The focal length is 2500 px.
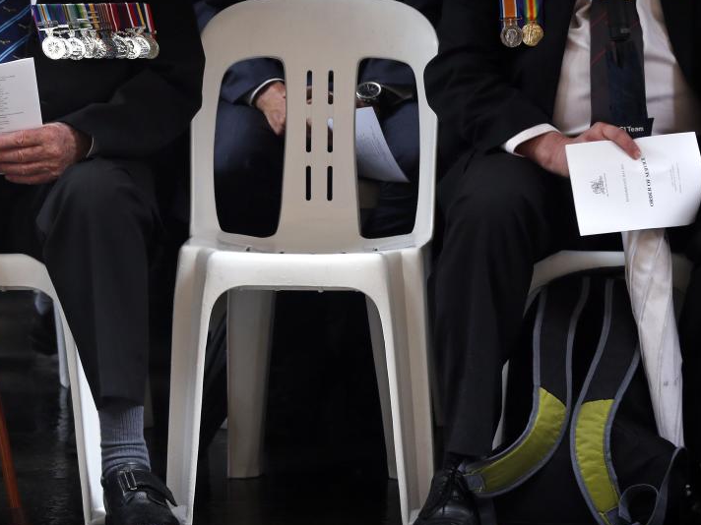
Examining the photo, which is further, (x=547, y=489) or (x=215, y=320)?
(x=215, y=320)

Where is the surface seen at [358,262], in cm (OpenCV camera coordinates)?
(2, 0, 455)

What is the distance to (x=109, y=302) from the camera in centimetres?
437

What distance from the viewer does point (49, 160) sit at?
4695 millimetres

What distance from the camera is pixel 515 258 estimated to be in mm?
4465

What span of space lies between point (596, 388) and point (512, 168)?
1.64 feet

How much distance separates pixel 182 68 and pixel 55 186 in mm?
660

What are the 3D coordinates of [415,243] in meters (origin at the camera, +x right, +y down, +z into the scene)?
(0.13, -0.04, 5.06)

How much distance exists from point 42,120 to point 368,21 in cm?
87

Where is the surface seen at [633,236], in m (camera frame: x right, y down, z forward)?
(0.50, -0.05, 4.45)

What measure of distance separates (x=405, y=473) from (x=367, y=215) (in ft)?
4.20

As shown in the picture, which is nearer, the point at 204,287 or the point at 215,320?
the point at 204,287

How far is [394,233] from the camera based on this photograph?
18.6 feet

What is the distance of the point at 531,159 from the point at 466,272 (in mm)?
433

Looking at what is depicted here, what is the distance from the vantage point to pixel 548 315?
4.66m

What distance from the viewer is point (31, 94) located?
455cm

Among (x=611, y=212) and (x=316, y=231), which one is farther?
(x=316, y=231)

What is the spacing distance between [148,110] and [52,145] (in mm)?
337

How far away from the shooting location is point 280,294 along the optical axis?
6436 millimetres

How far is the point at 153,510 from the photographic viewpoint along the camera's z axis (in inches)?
167

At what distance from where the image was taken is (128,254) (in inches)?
175
